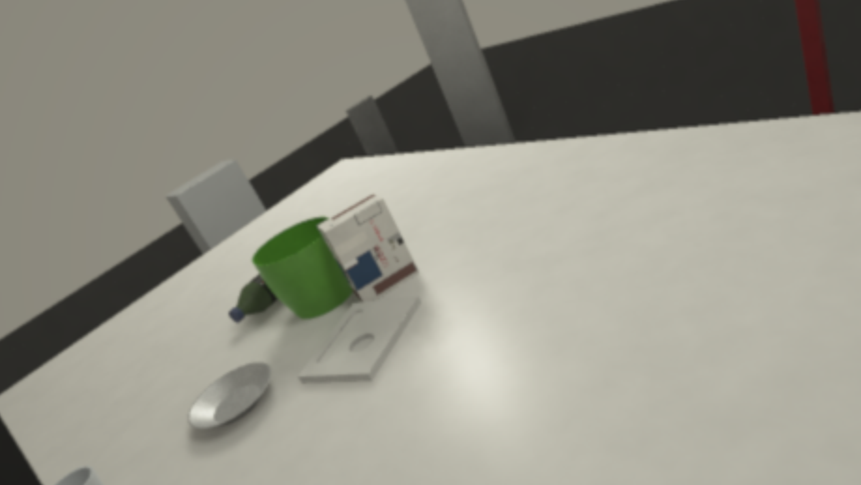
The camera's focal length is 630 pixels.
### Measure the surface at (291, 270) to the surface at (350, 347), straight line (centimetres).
Around 19.0 centimeters.

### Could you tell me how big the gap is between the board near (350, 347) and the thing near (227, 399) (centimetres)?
Around 4.4 centimeters.

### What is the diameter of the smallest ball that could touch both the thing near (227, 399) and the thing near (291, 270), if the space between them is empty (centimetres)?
Around 13.1 centimeters.

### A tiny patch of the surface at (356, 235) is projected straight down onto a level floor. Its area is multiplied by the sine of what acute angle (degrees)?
Around 0°.

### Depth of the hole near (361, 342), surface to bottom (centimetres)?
Around 0.9 centimeters.

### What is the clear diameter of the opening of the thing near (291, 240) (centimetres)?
Around 15.4 centimeters.

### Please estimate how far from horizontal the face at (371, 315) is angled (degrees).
Around 1°.

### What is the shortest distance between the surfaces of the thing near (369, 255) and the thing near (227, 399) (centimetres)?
Around 18.9 centimeters.

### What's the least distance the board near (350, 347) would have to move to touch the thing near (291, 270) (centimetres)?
Around 4.8 centimeters.

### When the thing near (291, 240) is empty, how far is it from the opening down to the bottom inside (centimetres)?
Around 13.1 centimeters.

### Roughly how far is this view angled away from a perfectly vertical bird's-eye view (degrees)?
Around 66°.

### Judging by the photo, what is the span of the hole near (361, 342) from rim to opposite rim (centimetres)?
Around 4.4 centimeters.

